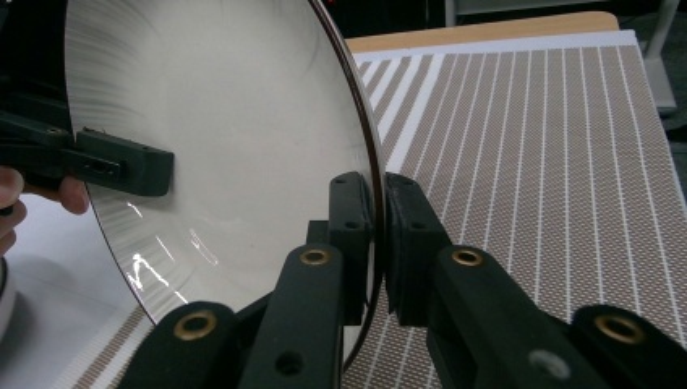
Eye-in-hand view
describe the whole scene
A pale round plate with a dark rim is held upright between black gripper jaws, while another dark jaw touches it from the left near a person's fingers. Below is a table with a white surface and a brown and white striped woven mat. The background is dark, with part of a light-coloured frame at the upper right.
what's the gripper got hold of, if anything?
the edge of a plate
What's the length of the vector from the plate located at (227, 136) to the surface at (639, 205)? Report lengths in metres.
0.209 meters
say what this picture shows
A wrist camera view of a dark gripper pinching the rim of a pale, dark-edged plate, with a second gripper jaw on the plate's other side.
